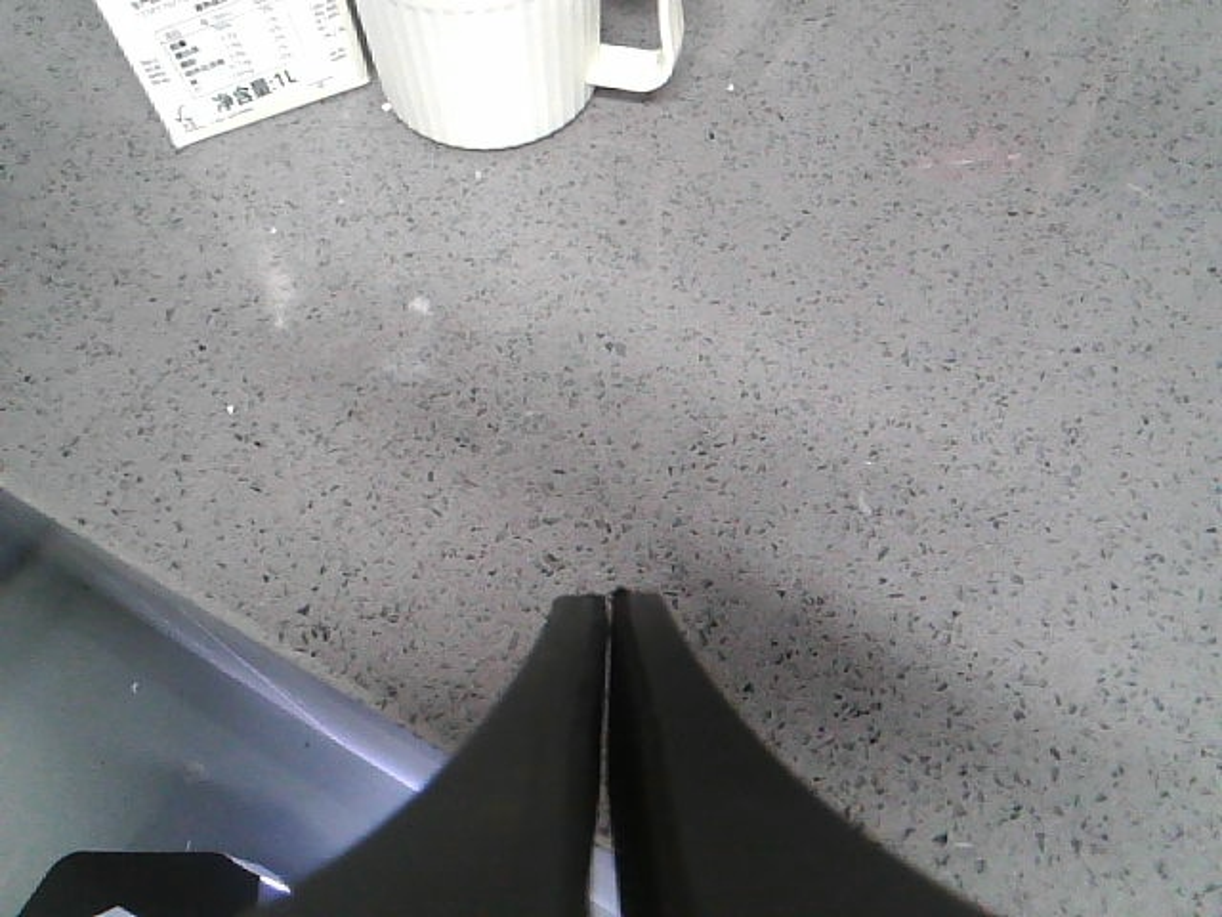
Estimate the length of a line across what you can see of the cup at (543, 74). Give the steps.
Physical span ~ 9.5 cm
Endpoints: (379, 74), (671, 74)
Apparent span = 671 - 379 = 292 px
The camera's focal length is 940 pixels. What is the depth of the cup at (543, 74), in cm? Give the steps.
Distance = focal length * physical span / apparent span = 940 * 9.5 / 292 = 30.6 cm
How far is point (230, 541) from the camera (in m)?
0.244
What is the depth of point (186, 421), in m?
0.262
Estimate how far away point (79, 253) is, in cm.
29.3
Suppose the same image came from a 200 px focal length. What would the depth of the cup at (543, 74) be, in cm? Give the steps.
Distance = focal length * physical span / apparent span = 200 * 9.5 / 292 = 6.5 cm
